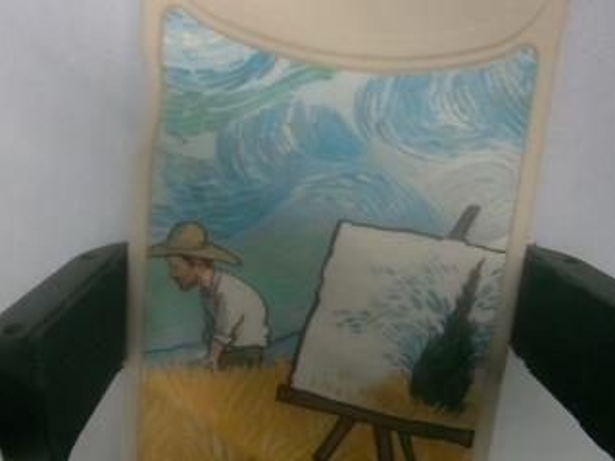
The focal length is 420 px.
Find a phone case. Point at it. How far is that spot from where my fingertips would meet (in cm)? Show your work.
Where the fingertips would meet: at (314, 254), depth: about 11.2 cm
Phone case: at (341, 158), depth: about 7.2 cm
Ahead = object depth - fingertip depth = 7.2 - 11.2 = -4.0 cm
Right of the fingertips: about 0.1 cm
Down from the fingertips: about -1.9 cm
Straight-line distance = sqrt(ahead^2 + right^2 + down^2) = sqrt((-4.0)^2 + 0.1^2 + (-1.9)^2) = 4.4 cm
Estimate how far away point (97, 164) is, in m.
0.098
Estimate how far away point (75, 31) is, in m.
0.094
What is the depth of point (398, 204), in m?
0.074
